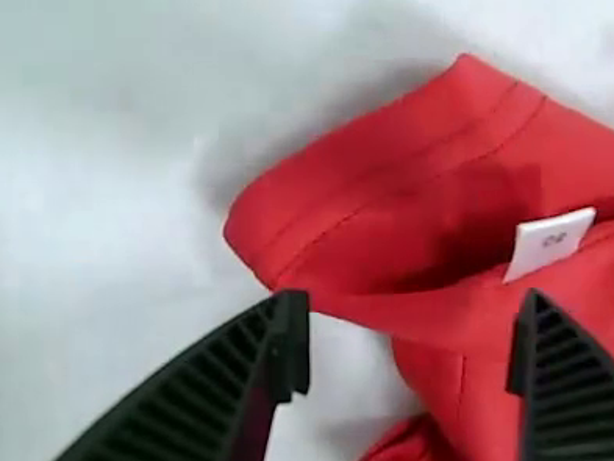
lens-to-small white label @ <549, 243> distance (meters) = 0.15
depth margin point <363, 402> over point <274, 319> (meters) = 0.06
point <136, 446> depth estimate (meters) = 0.09
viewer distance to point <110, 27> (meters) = 0.15
